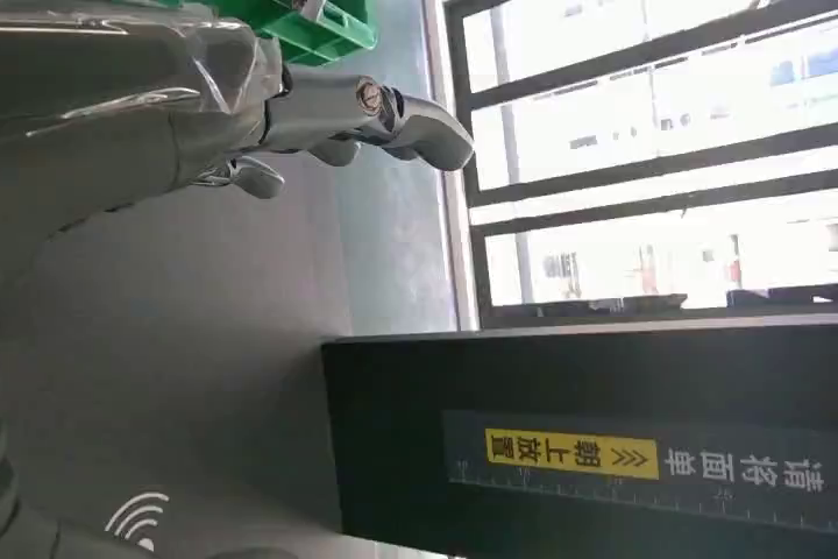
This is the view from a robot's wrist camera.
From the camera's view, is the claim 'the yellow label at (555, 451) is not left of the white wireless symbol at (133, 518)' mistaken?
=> No.
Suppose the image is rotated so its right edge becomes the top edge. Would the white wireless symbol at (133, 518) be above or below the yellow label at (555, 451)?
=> Below.
